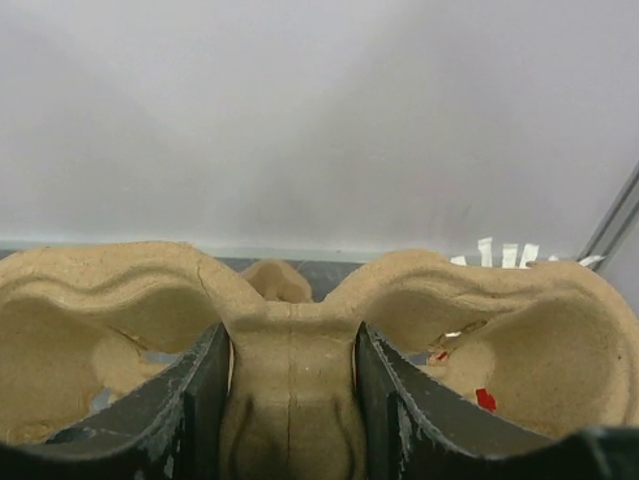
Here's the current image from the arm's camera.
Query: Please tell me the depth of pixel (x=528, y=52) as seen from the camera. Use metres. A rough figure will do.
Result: 0.60 metres
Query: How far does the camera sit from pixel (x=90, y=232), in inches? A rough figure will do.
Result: 32 inches
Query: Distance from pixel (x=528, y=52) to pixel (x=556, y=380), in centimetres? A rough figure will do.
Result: 54 centimetres
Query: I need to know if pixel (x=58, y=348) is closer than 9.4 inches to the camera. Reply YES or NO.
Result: YES
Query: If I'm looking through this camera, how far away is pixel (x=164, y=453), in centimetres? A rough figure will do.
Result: 7 centimetres
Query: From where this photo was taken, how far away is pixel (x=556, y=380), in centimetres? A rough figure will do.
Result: 16 centimetres
